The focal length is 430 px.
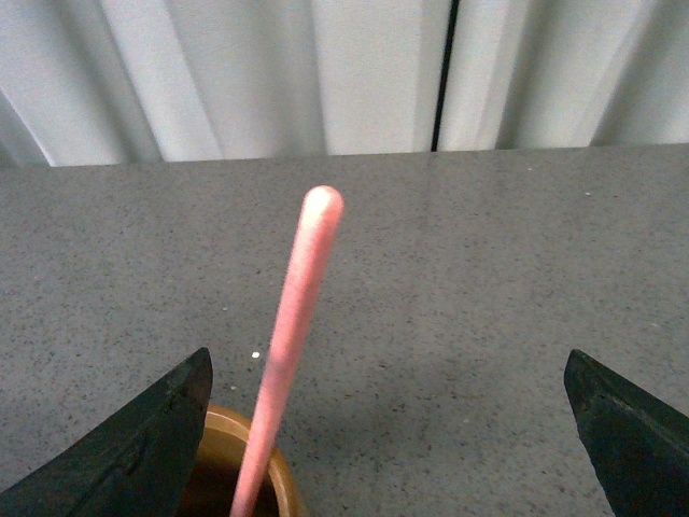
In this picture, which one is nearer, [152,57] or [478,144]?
[152,57]

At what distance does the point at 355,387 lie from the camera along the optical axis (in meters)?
0.281

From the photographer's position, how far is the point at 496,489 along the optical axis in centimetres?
23.3

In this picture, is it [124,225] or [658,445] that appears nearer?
[658,445]

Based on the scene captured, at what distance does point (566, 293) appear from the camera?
33.3 centimetres

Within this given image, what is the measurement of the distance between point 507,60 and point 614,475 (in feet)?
1.408

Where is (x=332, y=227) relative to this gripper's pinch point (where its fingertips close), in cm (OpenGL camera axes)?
(-1.1, 3.0, 0.6)

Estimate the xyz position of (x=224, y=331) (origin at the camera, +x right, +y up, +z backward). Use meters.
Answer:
(-0.089, -0.050, -0.317)

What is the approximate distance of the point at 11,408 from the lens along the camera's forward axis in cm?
27.9

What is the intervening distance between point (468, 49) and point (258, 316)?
316mm

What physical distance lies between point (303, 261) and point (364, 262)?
0.270 meters

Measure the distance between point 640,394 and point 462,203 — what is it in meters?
0.356

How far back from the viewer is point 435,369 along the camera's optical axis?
0.288 m

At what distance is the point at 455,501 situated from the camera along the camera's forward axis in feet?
0.755

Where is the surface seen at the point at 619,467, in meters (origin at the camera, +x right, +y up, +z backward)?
(0.053, -0.039, -0.082)

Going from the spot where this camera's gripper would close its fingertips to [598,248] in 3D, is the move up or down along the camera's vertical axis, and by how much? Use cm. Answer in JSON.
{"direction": "up", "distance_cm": 3.6}

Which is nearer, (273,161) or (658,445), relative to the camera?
(658,445)

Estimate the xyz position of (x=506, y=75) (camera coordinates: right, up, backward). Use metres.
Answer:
(0.165, 0.192, -0.434)

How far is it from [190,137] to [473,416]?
40.5 centimetres

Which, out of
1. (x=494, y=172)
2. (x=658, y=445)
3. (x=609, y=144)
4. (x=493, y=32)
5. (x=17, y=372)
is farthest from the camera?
(x=609, y=144)

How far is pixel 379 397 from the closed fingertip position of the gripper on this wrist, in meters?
0.186

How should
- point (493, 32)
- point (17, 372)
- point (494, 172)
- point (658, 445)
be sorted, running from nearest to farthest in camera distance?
1. point (658, 445)
2. point (17, 372)
3. point (493, 32)
4. point (494, 172)

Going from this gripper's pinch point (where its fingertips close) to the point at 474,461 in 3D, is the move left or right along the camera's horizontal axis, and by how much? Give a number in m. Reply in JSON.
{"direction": "right", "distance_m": 0.066}

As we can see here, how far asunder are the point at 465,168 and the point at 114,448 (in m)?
0.453

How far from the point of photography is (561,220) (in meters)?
0.398

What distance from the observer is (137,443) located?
0.069 meters

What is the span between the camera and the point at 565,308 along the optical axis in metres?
0.322
